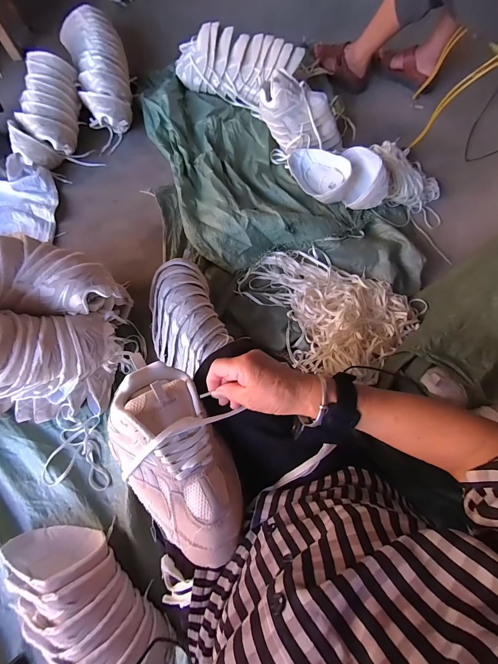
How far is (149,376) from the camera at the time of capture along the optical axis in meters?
0.394

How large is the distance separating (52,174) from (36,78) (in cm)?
29.8

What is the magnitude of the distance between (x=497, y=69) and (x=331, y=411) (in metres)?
1.081

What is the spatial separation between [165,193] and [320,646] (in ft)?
3.646

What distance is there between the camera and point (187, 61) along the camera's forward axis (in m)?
1.030

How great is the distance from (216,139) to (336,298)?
2.442ft

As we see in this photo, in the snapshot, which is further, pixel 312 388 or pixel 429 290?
pixel 429 290

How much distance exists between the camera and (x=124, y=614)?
0.568m

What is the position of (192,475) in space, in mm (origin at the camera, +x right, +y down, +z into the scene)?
(-70, 177, 340)

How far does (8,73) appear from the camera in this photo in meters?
1.164

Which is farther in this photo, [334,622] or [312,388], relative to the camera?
[312,388]

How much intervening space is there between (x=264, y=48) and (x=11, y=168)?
953 millimetres

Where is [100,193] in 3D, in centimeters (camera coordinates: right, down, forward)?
(-54.0, -50.4, 100.1)

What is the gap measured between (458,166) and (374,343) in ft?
2.562

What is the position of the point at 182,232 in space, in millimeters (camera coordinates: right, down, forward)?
(-222, -335, 926)

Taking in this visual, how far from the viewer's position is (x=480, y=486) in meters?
0.240

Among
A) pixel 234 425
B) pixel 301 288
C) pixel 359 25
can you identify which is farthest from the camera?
pixel 359 25

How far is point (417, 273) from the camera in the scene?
0.912 metres

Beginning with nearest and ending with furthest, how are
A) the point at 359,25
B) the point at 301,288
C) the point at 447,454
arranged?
the point at 447,454 → the point at 301,288 → the point at 359,25

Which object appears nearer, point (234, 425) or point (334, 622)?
point (334, 622)

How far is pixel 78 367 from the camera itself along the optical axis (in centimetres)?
57.8

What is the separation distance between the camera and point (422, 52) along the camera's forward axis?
1.103m

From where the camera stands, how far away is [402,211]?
100.6cm
